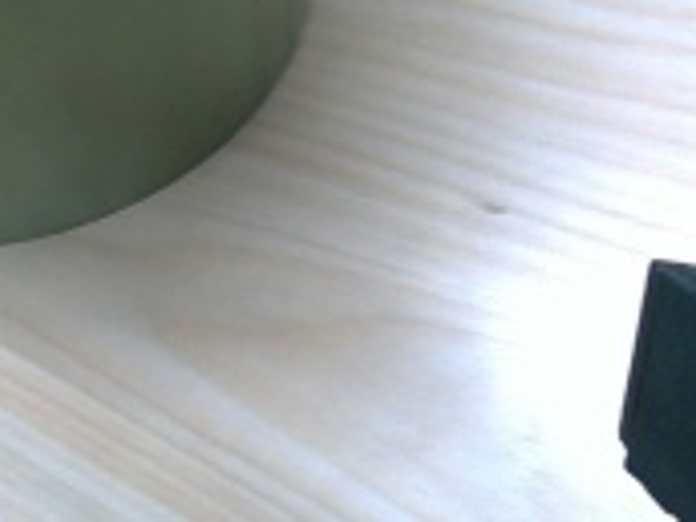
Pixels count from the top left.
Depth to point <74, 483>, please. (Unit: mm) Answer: 167mm
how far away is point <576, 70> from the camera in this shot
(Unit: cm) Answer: 22.1cm
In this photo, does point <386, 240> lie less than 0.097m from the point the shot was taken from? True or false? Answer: false
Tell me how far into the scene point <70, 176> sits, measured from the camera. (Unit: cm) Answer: 18.3cm
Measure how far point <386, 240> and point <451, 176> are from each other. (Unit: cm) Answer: 2.2cm
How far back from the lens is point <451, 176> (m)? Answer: 0.205m
